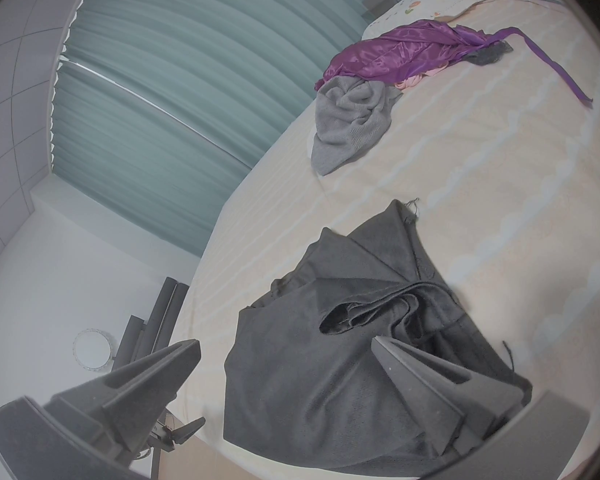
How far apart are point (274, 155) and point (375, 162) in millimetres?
818

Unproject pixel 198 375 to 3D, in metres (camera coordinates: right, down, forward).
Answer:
(-0.240, 0.328, 0.352)

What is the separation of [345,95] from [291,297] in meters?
0.35

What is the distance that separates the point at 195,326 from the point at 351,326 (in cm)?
57.9

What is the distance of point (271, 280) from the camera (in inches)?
13.01

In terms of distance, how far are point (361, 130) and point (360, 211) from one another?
0.15 m

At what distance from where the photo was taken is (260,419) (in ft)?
0.54

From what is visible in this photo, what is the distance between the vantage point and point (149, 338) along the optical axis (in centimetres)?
153.9

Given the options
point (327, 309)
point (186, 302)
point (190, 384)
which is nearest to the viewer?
point (327, 309)

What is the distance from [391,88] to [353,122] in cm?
15.1

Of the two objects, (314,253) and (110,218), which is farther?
(110,218)

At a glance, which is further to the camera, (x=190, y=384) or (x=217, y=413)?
(x=190, y=384)

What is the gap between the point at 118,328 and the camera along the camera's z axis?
146.0cm

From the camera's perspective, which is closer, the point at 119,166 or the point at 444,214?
the point at 444,214

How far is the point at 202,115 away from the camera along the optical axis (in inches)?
49.99

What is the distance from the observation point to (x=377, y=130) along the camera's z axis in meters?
0.28

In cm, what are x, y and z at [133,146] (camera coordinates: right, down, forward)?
(-159.1, -94.2, 131.6)

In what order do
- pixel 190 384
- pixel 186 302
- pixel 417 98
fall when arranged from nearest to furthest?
pixel 417 98 < pixel 190 384 < pixel 186 302

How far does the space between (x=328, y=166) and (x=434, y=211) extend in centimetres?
23.2

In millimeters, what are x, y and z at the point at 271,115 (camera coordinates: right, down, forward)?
(-209, -987, 1338)

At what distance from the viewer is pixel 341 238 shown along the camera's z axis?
23.3 centimetres

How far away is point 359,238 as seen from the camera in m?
0.21

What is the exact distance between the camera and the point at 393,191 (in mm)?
220
